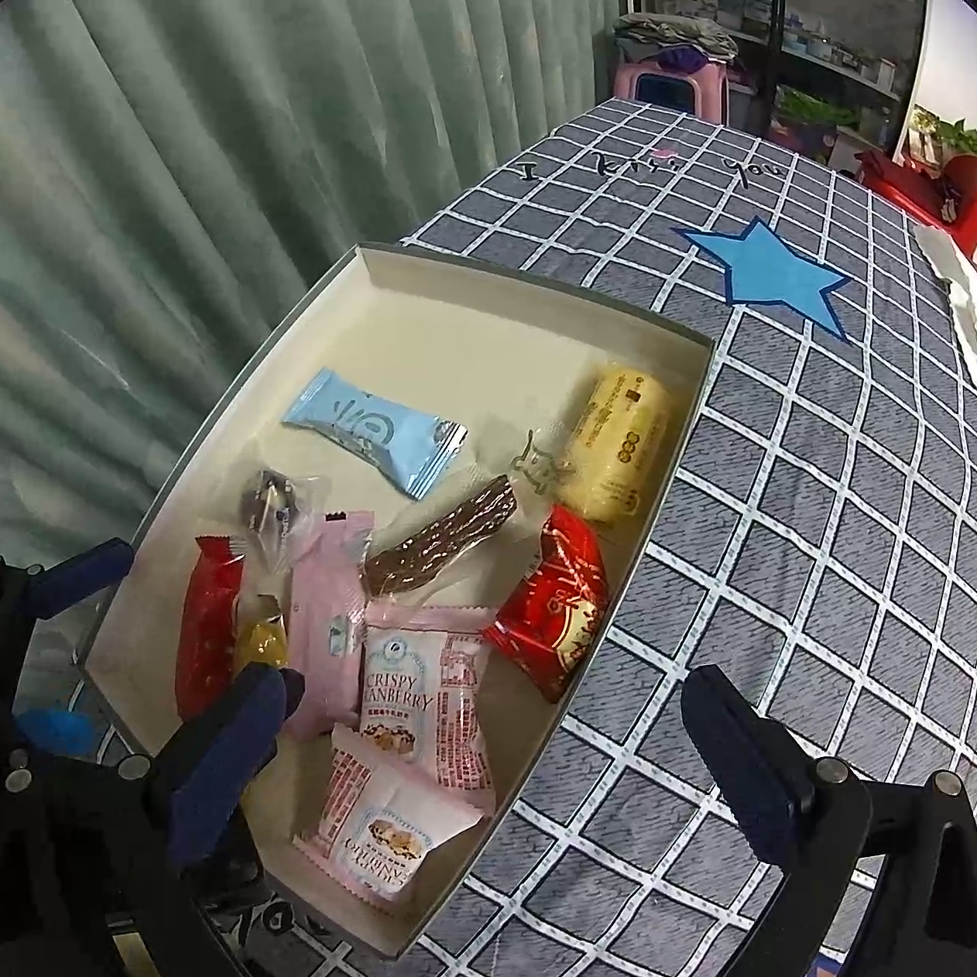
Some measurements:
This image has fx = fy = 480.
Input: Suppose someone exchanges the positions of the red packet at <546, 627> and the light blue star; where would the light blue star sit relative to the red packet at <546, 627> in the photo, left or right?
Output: left
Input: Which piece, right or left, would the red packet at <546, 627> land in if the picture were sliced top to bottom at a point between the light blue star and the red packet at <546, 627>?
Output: left
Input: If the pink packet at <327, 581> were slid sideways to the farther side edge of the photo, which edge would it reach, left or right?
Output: right
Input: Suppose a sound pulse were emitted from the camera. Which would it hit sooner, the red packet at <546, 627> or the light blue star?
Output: the red packet
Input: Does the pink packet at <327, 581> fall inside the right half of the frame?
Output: no
